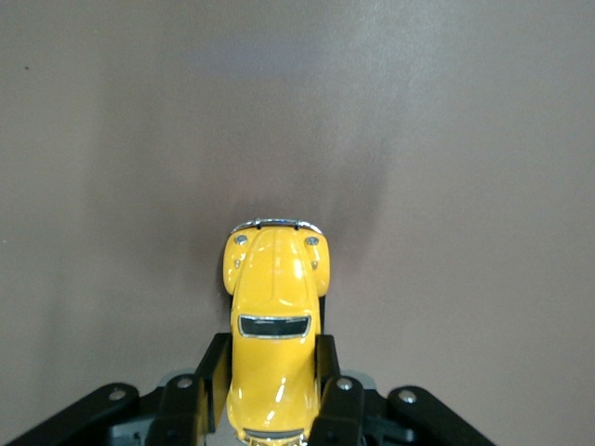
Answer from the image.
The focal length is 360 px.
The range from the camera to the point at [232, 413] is 14.3 centimeters.
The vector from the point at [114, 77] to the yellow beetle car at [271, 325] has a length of 12.8 centimeters.
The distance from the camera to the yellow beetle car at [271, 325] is 14.2 centimeters.
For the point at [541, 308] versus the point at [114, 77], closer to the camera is the point at [114, 77].
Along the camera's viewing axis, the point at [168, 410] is 10.3 centimeters out.
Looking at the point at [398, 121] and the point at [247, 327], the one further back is the point at [398, 121].
